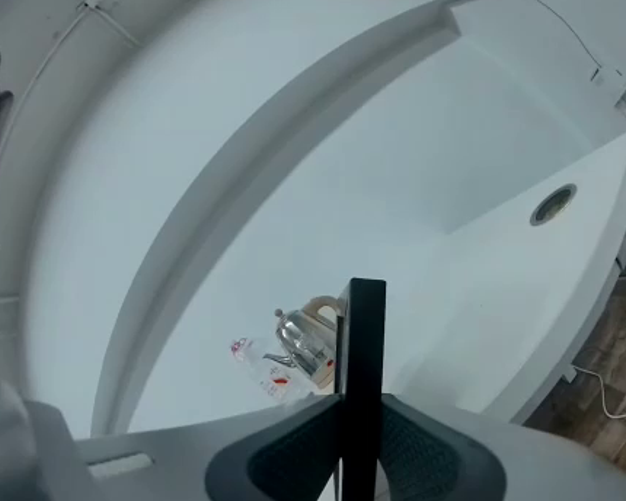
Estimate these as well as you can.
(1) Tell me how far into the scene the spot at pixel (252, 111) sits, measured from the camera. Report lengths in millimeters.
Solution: The spot at pixel (252, 111) sits about 675 mm away.
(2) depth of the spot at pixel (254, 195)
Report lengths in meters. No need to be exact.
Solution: That's 0.81 m.
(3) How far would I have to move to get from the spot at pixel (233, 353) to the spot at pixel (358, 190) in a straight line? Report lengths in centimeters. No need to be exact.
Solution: roughly 68 cm
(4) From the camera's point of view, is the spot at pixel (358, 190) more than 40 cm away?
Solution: Yes.
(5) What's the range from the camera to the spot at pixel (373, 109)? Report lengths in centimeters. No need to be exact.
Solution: Around 74 cm.
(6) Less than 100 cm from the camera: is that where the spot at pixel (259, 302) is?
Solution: Yes.
